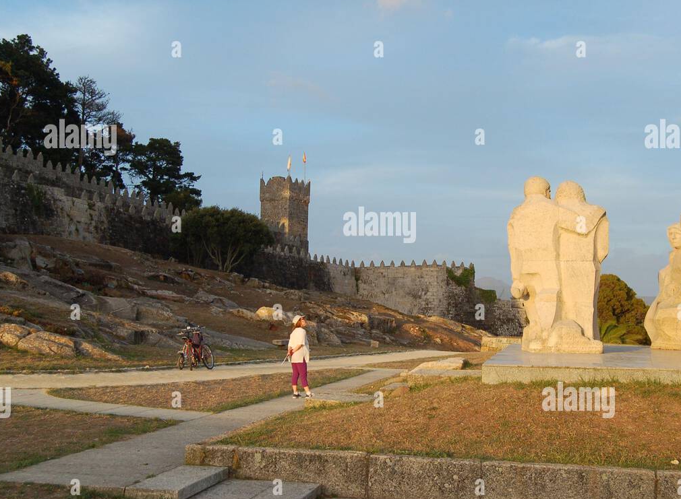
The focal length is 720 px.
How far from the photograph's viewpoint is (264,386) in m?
11.6

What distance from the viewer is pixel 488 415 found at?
20.5ft

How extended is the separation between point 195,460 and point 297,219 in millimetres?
65780

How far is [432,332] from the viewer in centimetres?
3455

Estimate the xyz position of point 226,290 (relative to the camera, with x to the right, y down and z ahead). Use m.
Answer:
(-5.04, 1.83, 32.28)

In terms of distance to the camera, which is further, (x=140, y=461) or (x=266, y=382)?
(x=266, y=382)

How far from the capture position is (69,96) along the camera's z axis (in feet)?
157

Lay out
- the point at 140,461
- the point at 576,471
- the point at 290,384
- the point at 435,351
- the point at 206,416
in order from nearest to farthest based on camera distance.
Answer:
1. the point at 576,471
2. the point at 140,461
3. the point at 206,416
4. the point at 290,384
5. the point at 435,351

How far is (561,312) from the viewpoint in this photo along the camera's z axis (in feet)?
30.5

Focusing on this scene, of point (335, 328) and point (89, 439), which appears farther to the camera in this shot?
point (335, 328)

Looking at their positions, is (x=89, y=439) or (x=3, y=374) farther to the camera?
(x=3, y=374)

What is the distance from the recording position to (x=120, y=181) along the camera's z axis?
53793 millimetres

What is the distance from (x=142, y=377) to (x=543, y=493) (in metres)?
8.97

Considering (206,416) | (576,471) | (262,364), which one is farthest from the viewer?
(262,364)

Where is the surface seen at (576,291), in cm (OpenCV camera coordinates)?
(308, 55, 922)

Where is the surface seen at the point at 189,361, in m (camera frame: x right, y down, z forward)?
(-3.03, 2.27, 14.66)

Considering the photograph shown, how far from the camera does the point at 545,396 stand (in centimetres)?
659

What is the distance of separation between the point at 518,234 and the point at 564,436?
4.12 meters

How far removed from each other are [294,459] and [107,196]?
35963 millimetres

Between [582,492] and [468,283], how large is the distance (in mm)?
51544

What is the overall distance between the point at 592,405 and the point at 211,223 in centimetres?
3623

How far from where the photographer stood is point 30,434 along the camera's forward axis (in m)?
7.14

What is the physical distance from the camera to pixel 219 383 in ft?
39.3
